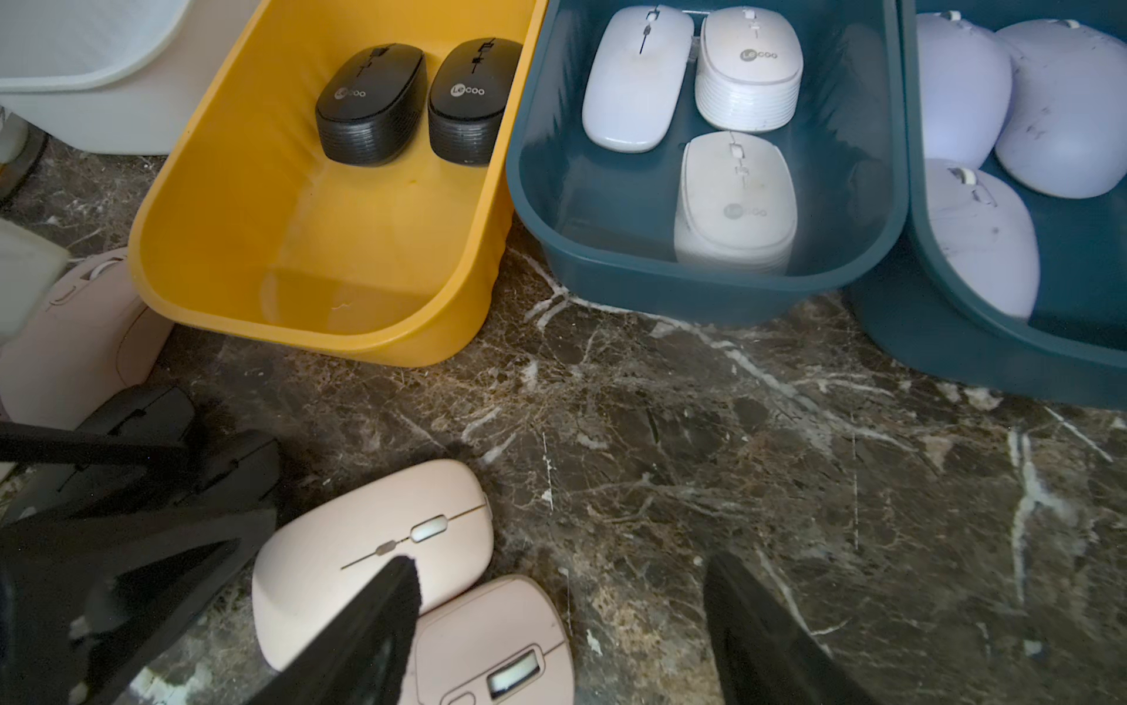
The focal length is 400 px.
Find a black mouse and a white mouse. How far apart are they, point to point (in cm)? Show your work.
Black mouse: pixel (475, 74), depth: about 23.8 cm
White mouse: pixel (640, 64), depth: about 23.8 cm
Difference across the image: about 9.9 cm
Depth difference = 23.8 - 23.8 = 0.0 cm
Straight-line distance = sqrt(difference across the image^2 + depth difference^2) = sqrt(9.9^2 + 0.0^2) = 9.9 cm
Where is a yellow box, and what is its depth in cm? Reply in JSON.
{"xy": [291, 248], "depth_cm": 24.5}
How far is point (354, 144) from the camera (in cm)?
24.1
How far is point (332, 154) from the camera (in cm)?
24.9
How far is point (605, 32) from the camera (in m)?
0.255
